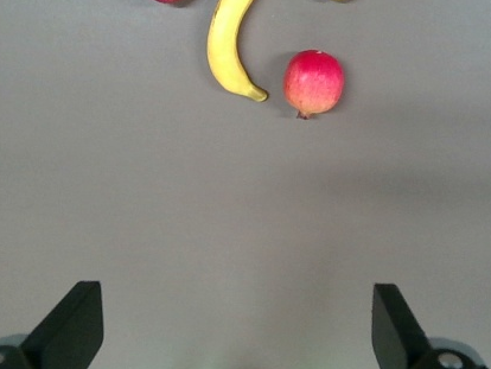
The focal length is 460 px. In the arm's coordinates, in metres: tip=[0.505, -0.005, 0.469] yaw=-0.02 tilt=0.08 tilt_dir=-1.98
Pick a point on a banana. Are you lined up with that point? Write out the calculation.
Banana: pixel (227, 65)
Spot straight below the gripper: (269, 121)
Offset right in the image ≈ -0.053 m
Offset up in the image ≈ 0.076 m
Image right, in the arm's axes = (cos(yaw), sin(yaw)) = (cos(-0.02), sin(-0.02)) = (1.000, -0.020)
Image up, in the arm's axes = (-sin(yaw), cos(yaw)) = (0.020, 1.000)
Move = offset right × image right + offset up × image up = -0.053 × (1.000, -0.020) + 0.076 × (0.020, 1.000) = (-0.051, 0.077) m
Goal = tip + move = (0.505, -0.005) + (-0.051, 0.077) = (0.454, 0.072) m
Length of the move = √((-0.051)² + 0.077²) = 0.092 m
Lined up (within 0.02 m)? 0.092 ≥ 0.02, so no
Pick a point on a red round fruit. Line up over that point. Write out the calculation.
Red round fruit: pixel (313, 80)
Spot straight below the gripper: (269, 121)
Offset right in the image ≈ 0.055 m
Offset up in the image ≈ 0.059 m
Image right, in the arm's axes = (cos(yaw), sin(yaw)) = (cos(-0.02), sin(-0.02)) = (1.000, -0.020)
Image up, in the arm's axes = (-sin(yaw), cos(yaw)) = (0.020, 1.000)
Move = offset right × image right + offset up × image up = 0.055 × (1.000, -0.020) + 0.059 × (0.020, 1.000) = (0.056, 0.058) m
Goal = tip + move = (0.505, -0.005) + (0.056, 0.058) = (0.561, 0.053) m
Length of the move = √(0.056² + 0.058²) = 0.081 m
Lined up before the move (within 0.02 m)? 0.081 ≥ 0.02, so no
